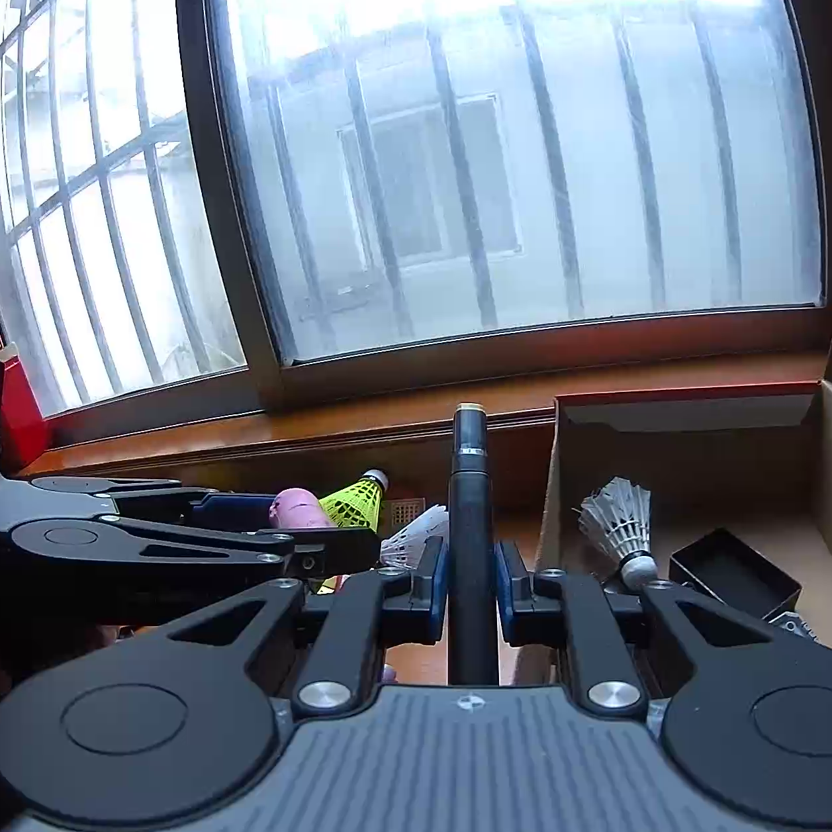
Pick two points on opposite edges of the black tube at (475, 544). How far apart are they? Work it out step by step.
Actual size: about 1.2 cm
Opposite edges: (449, 544), (493, 544)
Apparent size = 493 - 449 = 44 px
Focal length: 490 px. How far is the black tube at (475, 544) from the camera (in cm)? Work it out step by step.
Depth = focal length * actual size / apparent size = 490 * 1.2 / 44 = 13.4 cm
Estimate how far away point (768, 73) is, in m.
0.423
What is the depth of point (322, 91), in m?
0.513
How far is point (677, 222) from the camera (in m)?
0.559
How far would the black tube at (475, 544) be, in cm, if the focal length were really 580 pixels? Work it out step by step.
Depth = focal length * actual size / apparent size = 580 * 1.2 / 44 = 15.8 cm
